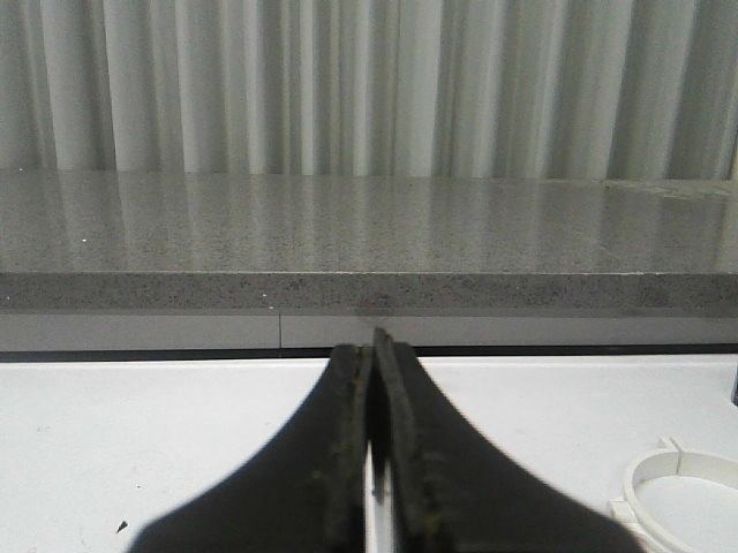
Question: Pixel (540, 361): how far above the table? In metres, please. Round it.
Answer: 0.00 m.

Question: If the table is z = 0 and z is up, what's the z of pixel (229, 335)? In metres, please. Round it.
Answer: 0.02 m.

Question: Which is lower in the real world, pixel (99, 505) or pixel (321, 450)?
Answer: Pixel (99, 505).

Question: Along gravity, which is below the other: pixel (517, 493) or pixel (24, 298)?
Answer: Pixel (24, 298).

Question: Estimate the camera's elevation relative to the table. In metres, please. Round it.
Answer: 0.28 m.

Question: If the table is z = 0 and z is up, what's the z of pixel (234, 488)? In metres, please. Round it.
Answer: 0.23 m.

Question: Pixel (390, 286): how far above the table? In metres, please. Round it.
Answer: 0.08 m.

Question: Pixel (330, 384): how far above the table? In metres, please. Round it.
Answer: 0.22 m.

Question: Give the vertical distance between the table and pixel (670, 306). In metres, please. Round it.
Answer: 0.06 m.

